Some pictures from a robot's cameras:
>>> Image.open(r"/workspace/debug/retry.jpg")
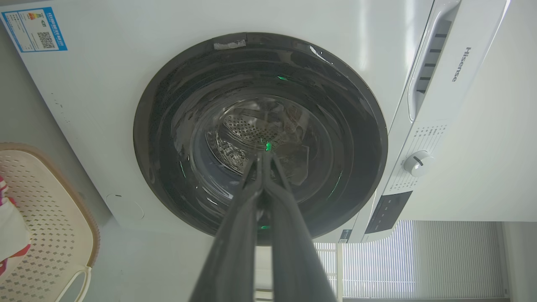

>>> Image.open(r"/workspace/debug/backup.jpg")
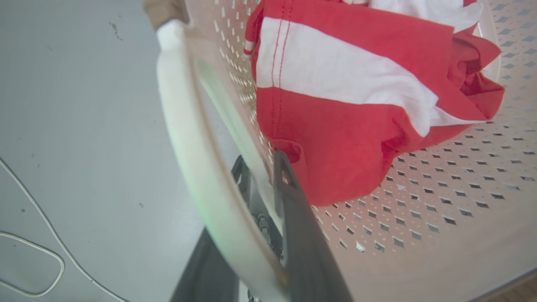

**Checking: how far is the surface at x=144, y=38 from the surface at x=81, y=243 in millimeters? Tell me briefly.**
Around 542 mm, point to point.

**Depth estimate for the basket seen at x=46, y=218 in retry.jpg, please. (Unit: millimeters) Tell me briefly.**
Roughly 364 mm from the viewpoint.

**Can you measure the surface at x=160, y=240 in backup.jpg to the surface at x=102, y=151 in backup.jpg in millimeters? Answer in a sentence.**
My estimate is 263 mm.

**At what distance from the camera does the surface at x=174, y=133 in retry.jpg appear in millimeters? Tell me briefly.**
About 414 mm from the camera.

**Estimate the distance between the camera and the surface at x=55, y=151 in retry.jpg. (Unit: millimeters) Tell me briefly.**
Maybe 450 mm.

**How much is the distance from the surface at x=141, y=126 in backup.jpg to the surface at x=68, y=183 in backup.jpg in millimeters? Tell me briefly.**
About 237 mm apart.

